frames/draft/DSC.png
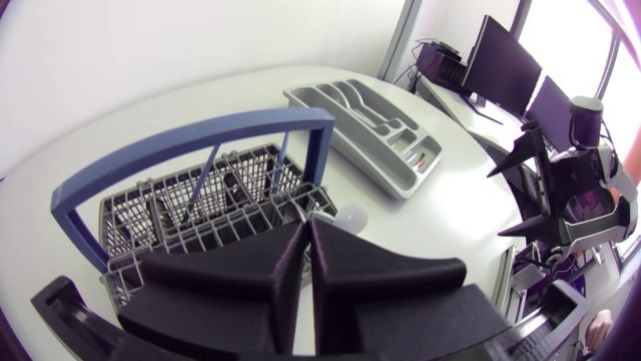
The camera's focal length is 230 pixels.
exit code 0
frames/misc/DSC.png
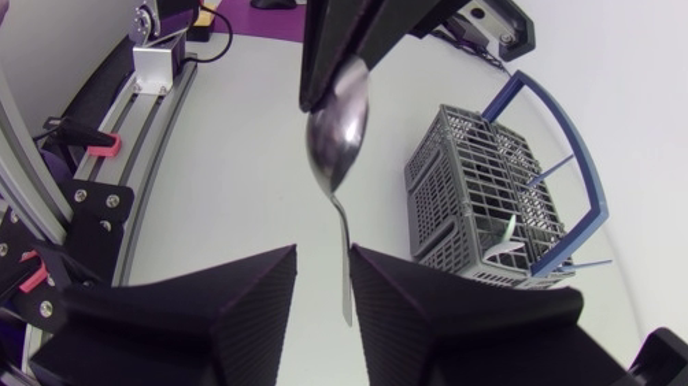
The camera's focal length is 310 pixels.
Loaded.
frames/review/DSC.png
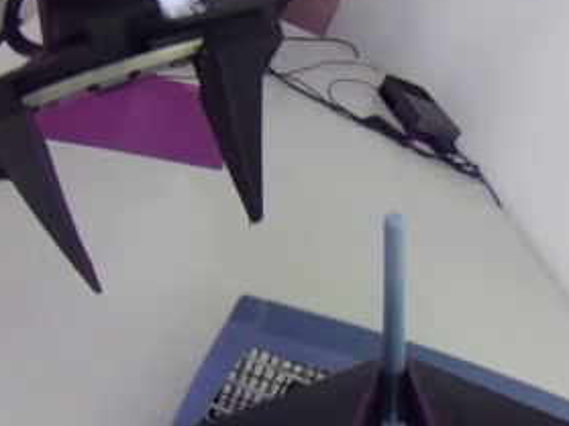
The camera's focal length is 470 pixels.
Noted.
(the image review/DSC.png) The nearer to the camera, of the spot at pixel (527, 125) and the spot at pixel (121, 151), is the spot at pixel (121, 151).
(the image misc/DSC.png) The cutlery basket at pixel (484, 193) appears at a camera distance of 11.1 inches.
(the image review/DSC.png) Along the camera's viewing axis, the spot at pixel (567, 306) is 25.2 inches out.
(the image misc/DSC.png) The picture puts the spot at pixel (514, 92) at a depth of 12.7 inches.
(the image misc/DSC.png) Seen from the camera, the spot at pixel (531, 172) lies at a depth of 13.3 inches.
